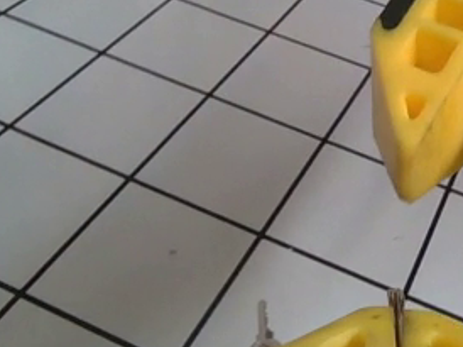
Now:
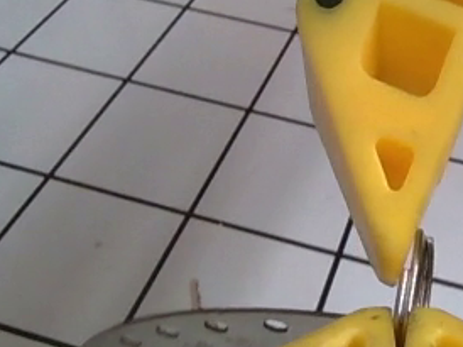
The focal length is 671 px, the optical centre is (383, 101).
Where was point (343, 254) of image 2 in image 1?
[409, 295]
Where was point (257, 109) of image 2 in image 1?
[332, 140]
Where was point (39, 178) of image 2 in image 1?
[120, 179]
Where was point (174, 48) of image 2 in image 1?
[256, 70]
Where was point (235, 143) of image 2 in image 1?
[309, 170]
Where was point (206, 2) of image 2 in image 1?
[289, 29]
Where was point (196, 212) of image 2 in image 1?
[268, 233]
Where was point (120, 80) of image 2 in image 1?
[203, 94]
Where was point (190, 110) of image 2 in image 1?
[267, 133]
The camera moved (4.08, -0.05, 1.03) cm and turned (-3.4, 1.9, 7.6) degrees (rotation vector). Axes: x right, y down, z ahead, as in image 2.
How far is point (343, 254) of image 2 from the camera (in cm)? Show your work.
In image 1: (409, 295)
Lens distortion: small
With the camera's turn undone = (409, 295) rotated by (3.4, -1.9, -7.6) degrees = (409, 249)
Disparity in x = 409 - 343 = 66 px
Pixels from centre = 409 - 383 = 26 px
Depth = (focal length × move right - pixels from centre × move ahead) / disparity = (671 × 4.08 - 26 × 1.03) / 66 = (2737.68 - 26.78) / 66 = 2710.9 / 66 = 41.1 cm
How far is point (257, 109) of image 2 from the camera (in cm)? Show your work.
In image 1: (332, 140)
Lens distortion: small
With the camera's turn undone = (332, 140) rotated by (3.4, -1.9, -7.6) degrees = (313, 108)
Disparity in x = 313 - 257 = 56 px
Pixels from centre = 313 - 383 = -70 px
Depth = (focal length × move right - pixels from centre × move ahead) / disparity = (671 × 4.08 - (-70) × 1.03) / 56 = (2737.68 - (-72.1)) / 56 = 2809.78 / 56 = 50.2 cm
